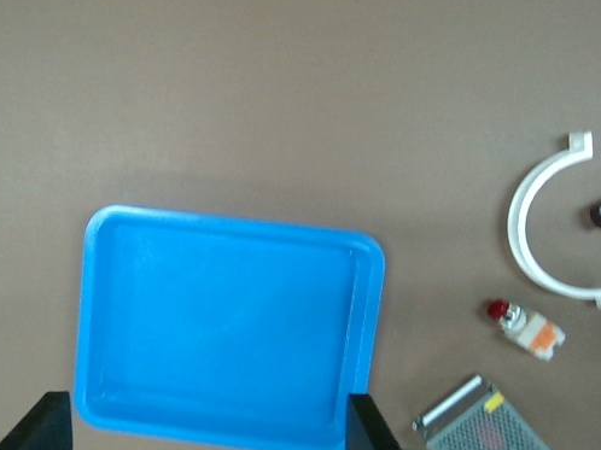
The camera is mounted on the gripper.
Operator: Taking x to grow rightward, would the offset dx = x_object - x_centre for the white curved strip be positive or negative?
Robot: positive
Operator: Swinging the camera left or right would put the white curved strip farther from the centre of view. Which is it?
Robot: left
